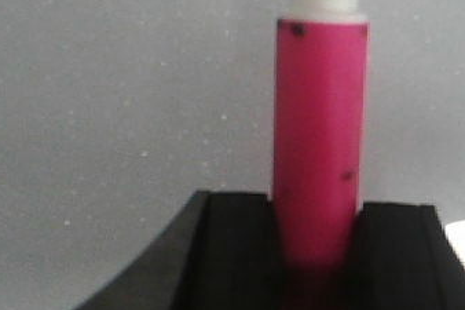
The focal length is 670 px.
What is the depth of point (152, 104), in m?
0.121
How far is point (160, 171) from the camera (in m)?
0.123
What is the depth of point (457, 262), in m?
0.095
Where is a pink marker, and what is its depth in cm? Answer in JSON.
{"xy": [318, 131], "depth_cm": 9.8}
